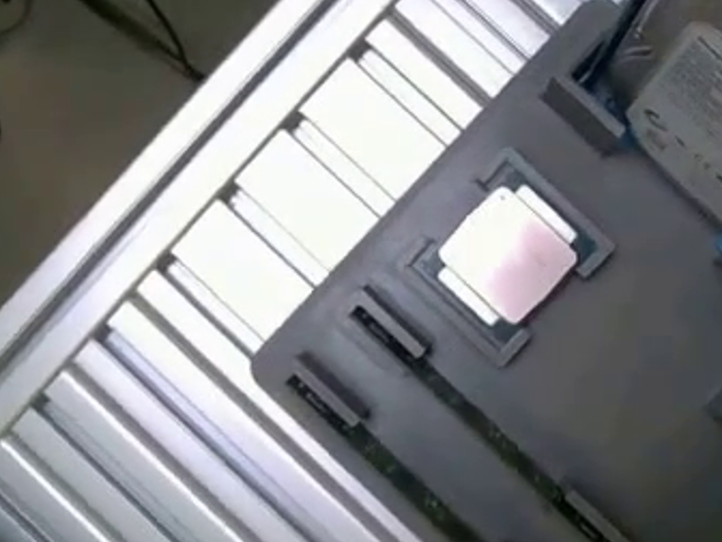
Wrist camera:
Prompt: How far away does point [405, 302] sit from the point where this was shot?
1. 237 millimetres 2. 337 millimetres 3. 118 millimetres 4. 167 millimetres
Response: 2.

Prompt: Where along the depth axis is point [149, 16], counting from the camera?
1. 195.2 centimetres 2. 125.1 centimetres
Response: 2.

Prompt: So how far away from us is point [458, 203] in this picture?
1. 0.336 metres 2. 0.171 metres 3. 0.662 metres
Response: 1.

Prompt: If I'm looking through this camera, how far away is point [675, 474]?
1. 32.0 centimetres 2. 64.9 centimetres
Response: 1.

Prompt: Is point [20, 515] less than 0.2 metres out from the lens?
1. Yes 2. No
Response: 2.

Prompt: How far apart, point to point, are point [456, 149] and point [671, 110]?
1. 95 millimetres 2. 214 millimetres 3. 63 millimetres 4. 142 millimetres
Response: 1.

